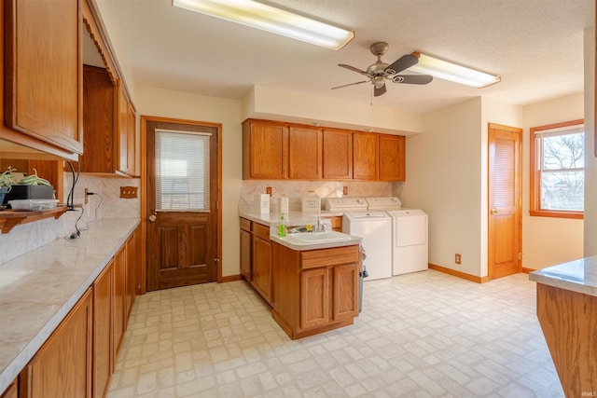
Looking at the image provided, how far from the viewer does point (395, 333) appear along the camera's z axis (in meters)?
2.44

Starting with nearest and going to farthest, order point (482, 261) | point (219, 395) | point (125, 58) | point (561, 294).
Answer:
point (561, 294), point (219, 395), point (125, 58), point (482, 261)

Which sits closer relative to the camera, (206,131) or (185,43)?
(185,43)

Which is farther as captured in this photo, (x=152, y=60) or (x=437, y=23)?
(x=152, y=60)

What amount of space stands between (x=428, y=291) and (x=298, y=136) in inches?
106

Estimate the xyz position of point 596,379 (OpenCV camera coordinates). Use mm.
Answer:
(1197, 727, 1089)

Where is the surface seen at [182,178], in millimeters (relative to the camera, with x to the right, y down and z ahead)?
(-1542, -272, 3600)

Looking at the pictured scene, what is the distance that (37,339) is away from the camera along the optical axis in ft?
2.27

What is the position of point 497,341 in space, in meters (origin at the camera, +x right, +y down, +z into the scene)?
(1.69, 1.21, 2.30)

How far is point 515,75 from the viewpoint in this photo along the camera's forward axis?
301 cm

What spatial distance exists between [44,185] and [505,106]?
5.17 meters

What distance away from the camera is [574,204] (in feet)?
11.9

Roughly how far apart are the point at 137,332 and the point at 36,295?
182 cm

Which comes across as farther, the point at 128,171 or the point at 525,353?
the point at 128,171

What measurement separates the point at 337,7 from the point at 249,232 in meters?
2.53

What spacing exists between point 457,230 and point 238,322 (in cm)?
331

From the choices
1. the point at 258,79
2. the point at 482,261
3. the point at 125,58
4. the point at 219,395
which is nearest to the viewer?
the point at 219,395

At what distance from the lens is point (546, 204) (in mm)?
3910

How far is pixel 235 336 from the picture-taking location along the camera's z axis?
239cm

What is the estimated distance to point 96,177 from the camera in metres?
3.03

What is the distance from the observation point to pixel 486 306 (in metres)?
2.99

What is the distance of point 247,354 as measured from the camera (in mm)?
2121

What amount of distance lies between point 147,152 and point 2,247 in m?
2.28
